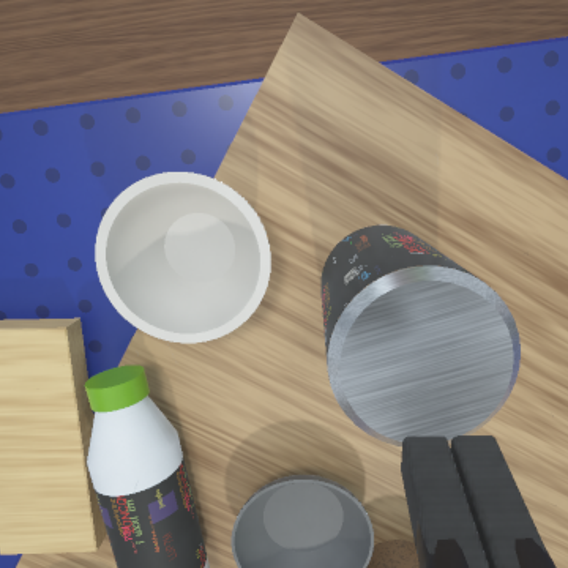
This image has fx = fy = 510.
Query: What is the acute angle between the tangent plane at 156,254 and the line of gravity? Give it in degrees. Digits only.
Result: 42
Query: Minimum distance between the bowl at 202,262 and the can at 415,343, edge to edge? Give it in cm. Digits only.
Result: 2.6
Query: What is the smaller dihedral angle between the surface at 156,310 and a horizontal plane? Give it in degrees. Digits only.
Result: 72
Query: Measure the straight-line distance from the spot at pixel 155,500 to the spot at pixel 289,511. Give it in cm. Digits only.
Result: 8.9
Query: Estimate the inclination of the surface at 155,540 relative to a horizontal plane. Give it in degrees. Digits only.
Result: 22
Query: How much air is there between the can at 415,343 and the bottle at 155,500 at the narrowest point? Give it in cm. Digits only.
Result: 10.2
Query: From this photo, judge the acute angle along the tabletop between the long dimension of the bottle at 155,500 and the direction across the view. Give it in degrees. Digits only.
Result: 80
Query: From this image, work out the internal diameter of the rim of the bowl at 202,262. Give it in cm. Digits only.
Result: 7.2
